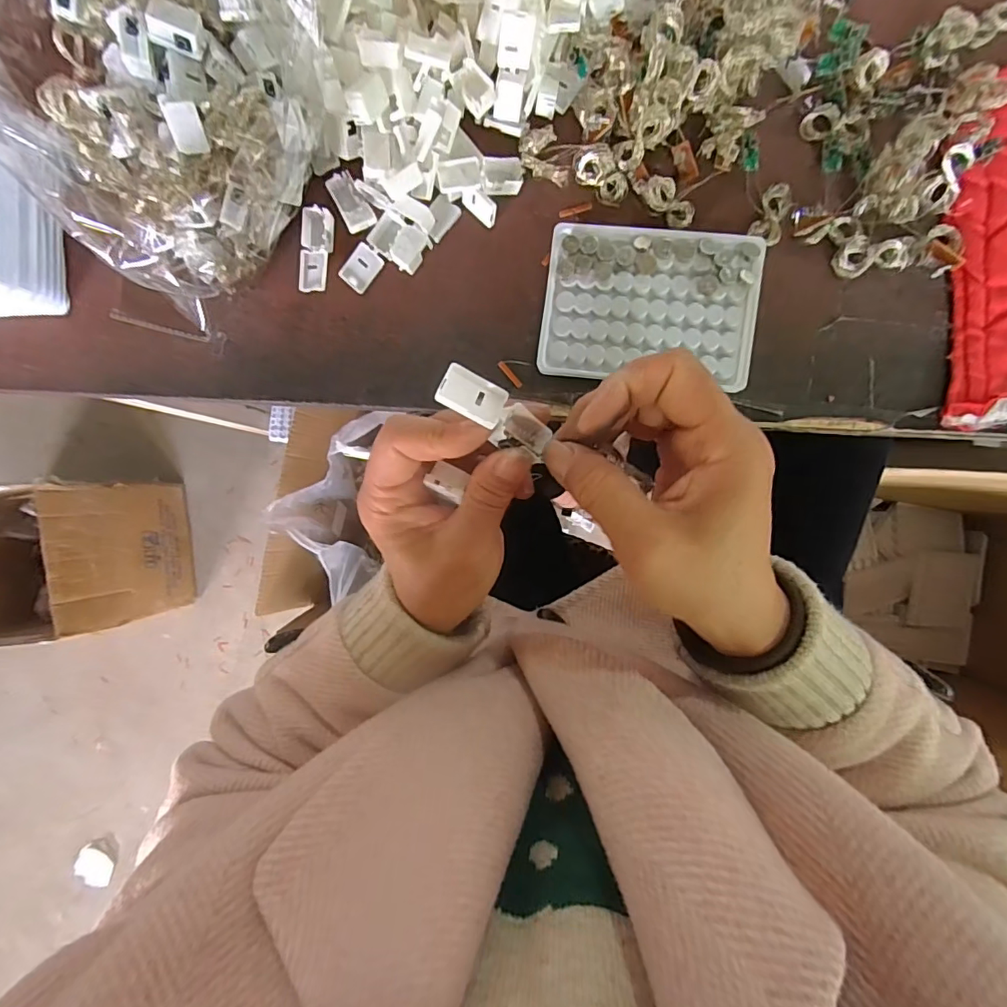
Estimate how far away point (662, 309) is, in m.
0.316
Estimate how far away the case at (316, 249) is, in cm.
35.1
